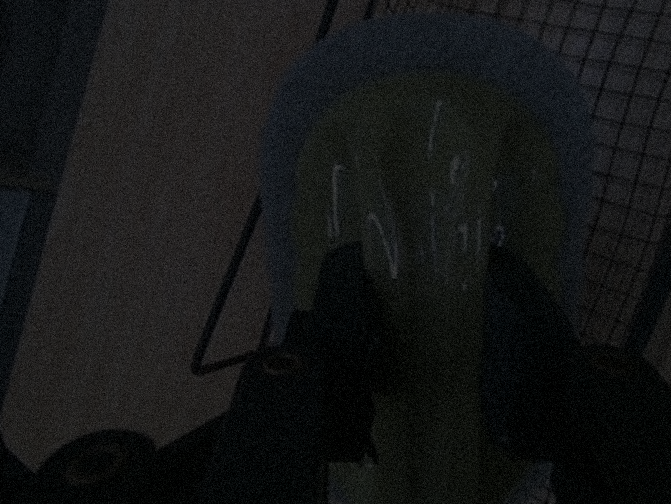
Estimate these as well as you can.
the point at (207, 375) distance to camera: 13.9 inches
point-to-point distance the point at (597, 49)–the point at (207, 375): 12.1 inches
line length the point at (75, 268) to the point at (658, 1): 17.2 inches
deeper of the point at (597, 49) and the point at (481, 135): the point at (597, 49)
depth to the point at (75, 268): 16.7 inches
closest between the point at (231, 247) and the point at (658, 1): the point at (658, 1)
